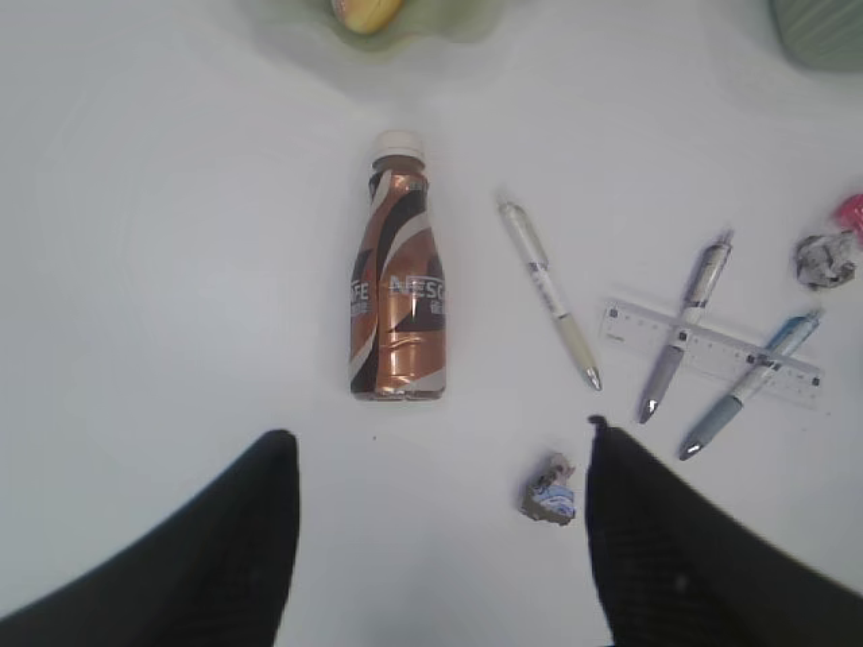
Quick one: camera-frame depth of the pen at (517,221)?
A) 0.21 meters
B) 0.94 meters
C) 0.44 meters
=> C
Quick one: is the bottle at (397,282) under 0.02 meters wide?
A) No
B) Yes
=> A
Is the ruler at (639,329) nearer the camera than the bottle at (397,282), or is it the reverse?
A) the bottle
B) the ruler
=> A
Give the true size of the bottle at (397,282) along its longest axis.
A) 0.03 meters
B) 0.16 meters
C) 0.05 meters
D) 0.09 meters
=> B
